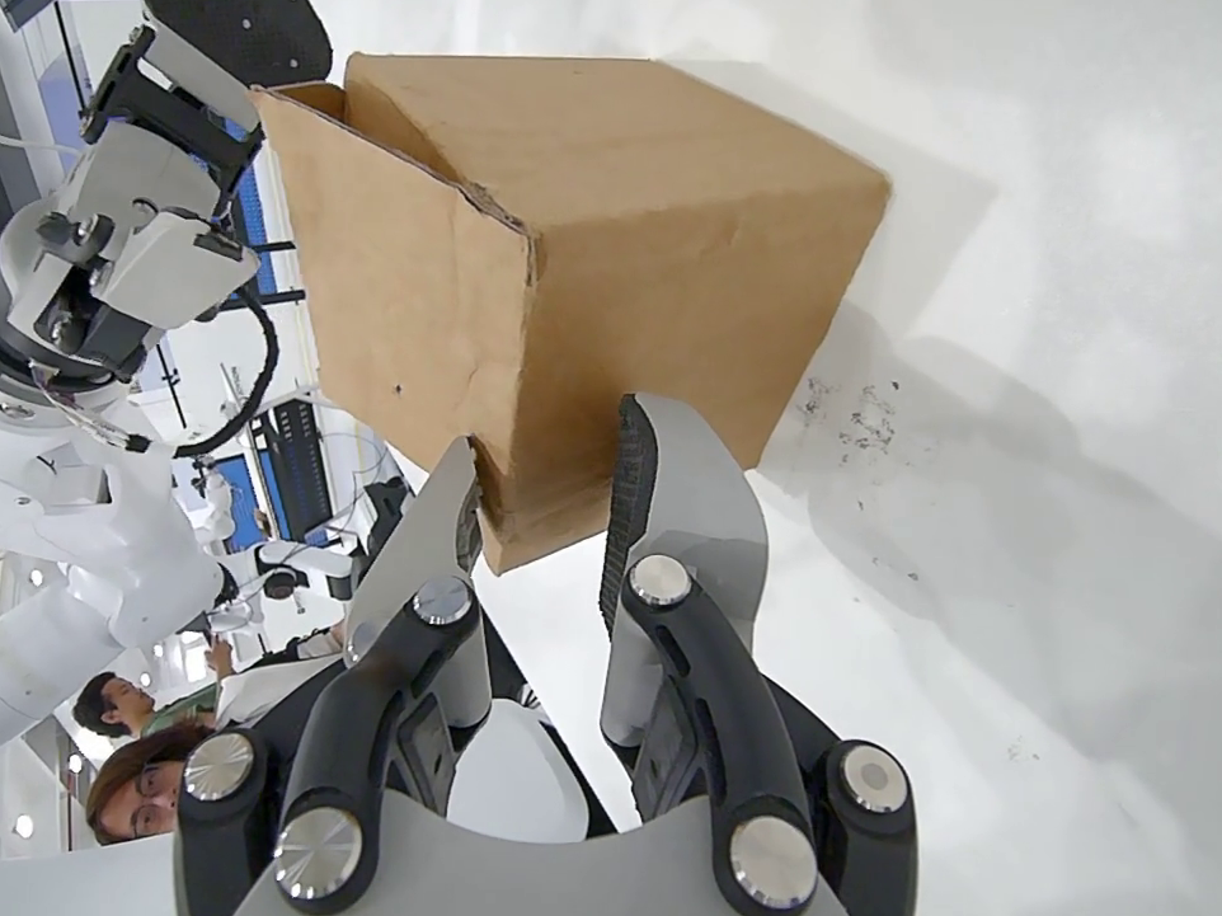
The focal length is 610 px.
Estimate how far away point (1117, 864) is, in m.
0.103
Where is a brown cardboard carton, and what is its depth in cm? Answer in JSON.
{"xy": [520, 244], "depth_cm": 8.1}
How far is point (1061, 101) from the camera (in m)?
0.086
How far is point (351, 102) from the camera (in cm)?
11.7
